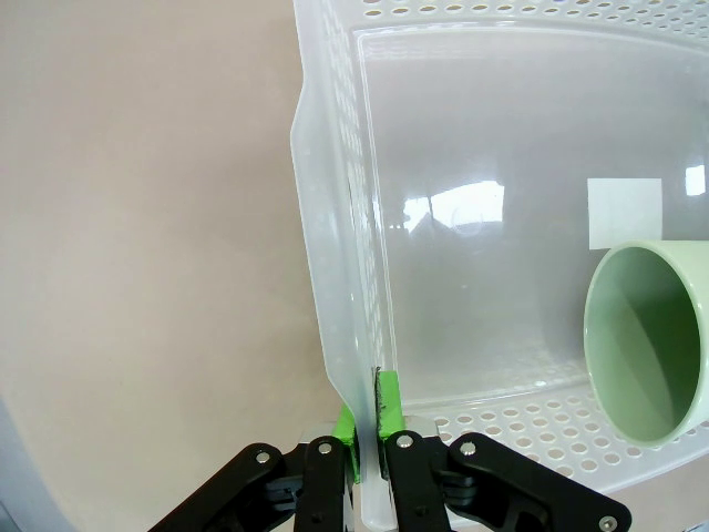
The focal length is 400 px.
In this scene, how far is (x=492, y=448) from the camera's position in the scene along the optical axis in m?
0.10

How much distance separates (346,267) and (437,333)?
104mm

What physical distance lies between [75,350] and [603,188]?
34.9 cm

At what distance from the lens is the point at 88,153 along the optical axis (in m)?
0.20

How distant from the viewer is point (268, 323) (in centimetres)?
21.4

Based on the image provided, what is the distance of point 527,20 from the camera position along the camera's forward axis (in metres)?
0.15

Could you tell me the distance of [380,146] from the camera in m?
0.18

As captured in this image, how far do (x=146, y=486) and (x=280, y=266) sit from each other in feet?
0.76

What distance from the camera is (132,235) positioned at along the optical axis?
0.21 metres

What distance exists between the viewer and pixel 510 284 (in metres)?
0.19

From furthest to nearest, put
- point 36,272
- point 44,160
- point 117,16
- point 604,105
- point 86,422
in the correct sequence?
point 86,422, point 36,272, point 44,160, point 117,16, point 604,105

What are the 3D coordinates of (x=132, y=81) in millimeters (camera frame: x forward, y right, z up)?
(191, -129, 111)

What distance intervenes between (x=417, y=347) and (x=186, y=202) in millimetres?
146

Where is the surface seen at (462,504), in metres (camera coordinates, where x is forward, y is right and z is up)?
(0.094, 0.030, -0.064)

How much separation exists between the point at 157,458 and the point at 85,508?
0.17m

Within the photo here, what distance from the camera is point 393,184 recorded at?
0.19m

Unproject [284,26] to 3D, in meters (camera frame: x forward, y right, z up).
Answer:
(0.175, -0.035, 0.124)

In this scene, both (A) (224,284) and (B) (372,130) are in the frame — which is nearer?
(B) (372,130)

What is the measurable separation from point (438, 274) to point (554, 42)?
131mm

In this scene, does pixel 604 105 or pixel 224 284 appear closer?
pixel 604 105

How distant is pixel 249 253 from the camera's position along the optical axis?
0.676ft

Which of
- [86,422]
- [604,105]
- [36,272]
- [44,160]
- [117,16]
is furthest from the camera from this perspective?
[86,422]

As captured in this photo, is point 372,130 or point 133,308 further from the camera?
point 133,308
